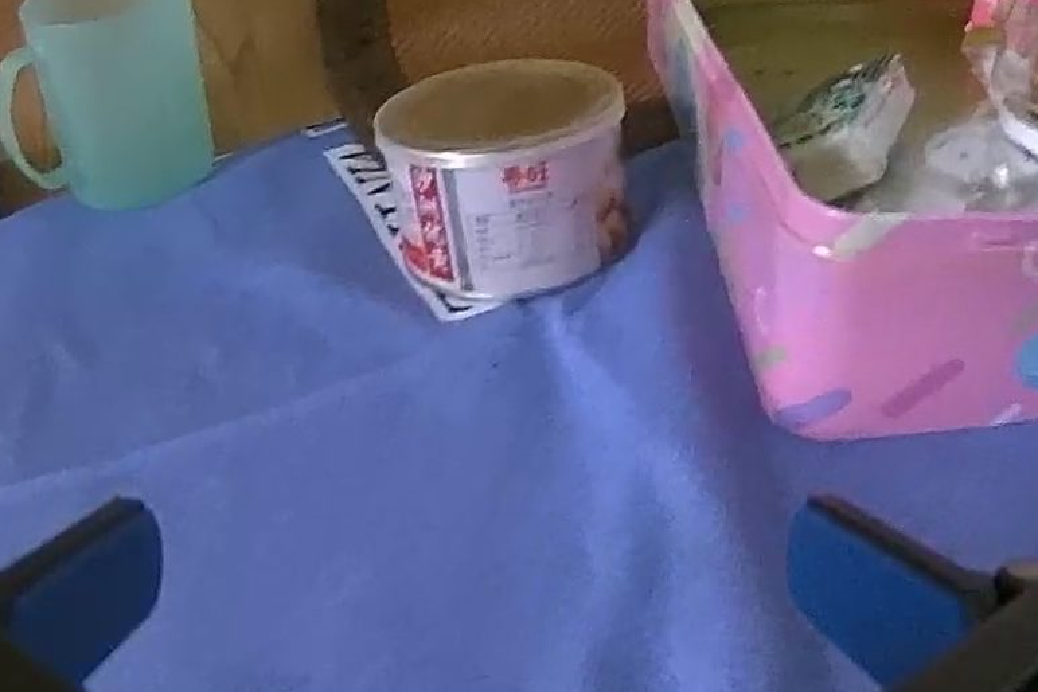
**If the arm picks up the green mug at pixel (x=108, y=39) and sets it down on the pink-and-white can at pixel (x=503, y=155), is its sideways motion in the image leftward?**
no

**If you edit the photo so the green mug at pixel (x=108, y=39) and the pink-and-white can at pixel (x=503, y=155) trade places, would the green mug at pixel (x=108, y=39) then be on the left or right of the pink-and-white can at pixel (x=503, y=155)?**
right

